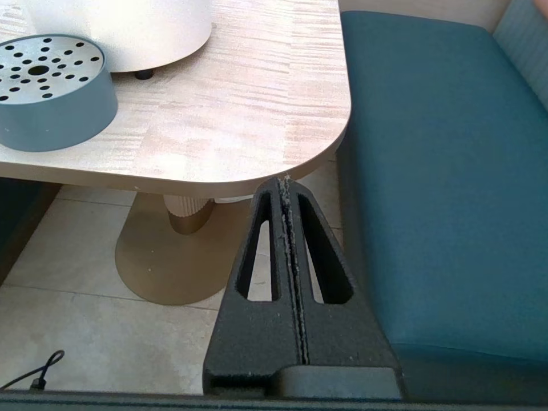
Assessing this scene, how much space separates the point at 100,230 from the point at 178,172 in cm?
91.9

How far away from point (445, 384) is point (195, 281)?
636 mm

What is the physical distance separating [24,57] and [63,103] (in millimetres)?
74

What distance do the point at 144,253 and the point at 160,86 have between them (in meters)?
0.758

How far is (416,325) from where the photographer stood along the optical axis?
0.539 metres

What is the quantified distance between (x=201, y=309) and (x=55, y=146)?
73.8 cm

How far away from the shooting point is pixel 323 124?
0.361m

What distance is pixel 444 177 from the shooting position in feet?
2.349

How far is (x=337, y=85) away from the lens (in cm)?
41.0

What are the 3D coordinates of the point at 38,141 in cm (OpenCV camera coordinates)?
(-20.1, -5.5, 29.6)

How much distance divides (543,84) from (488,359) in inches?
29.28

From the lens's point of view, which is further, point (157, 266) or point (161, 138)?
point (157, 266)

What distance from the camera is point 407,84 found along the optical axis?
910 millimetres

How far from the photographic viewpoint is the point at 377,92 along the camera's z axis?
88.7cm

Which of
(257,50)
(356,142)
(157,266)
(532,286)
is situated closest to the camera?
(257,50)

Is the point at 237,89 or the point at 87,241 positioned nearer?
the point at 237,89

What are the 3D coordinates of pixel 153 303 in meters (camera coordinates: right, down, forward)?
(-0.328, 0.262, 0.961)

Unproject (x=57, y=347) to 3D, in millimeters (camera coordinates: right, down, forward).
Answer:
(-542, 356, 870)

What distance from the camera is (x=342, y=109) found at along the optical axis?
15.04 inches

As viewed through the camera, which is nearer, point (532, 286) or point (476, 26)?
point (532, 286)

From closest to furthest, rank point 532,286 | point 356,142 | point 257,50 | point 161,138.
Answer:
1. point 161,138
2. point 257,50
3. point 532,286
4. point 356,142

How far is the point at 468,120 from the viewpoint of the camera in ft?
2.721

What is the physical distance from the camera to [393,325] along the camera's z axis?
548mm
